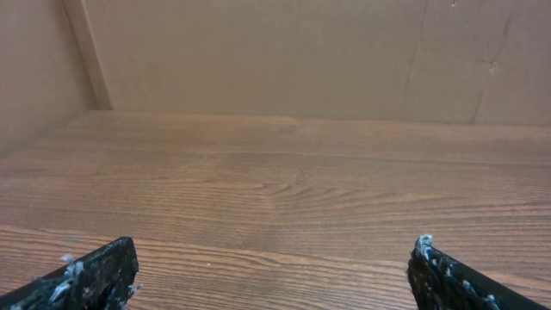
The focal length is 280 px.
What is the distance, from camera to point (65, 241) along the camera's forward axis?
320 millimetres

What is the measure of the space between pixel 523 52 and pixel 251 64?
1.666 ft

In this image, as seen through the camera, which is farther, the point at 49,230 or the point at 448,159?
the point at 448,159

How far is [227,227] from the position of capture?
0.335m

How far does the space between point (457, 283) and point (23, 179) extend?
56.8 cm

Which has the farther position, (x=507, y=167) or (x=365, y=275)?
(x=507, y=167)

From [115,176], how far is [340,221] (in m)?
0.346

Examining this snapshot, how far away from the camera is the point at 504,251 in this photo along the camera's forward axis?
0.974ft

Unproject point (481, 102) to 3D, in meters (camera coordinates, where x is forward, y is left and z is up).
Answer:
(0.558, -0.413, 0.107)

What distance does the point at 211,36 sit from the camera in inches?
22.35

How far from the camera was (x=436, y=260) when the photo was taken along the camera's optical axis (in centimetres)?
8.0

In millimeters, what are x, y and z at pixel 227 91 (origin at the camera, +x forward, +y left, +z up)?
(620, 108, 141)

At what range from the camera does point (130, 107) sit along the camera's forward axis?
2.210ft

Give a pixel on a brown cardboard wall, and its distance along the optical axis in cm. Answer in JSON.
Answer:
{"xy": [257, 52], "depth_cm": 57.0}

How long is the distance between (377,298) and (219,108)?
506 millimetres

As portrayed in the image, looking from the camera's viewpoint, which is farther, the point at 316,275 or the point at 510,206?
the point at 510,206

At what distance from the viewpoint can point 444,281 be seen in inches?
2.99

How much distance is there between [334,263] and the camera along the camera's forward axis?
0.288 metres
